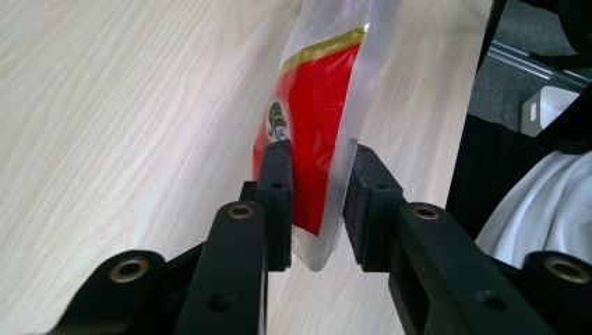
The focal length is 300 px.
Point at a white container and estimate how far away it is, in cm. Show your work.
Position in the image: (548, 103)
Endpoints: (520, 127), (564, 90)
Apparent size = √((564 − 520)² + (127 − 90)²) = 57 px
Physical size ≈ 19.5 cm
Depth = focal length × physical size / apparent size = 300 × 19.5 / 57 = 102.6 cm
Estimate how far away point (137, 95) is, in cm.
28.0
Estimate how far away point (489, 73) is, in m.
1.144
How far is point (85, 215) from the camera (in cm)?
23.9
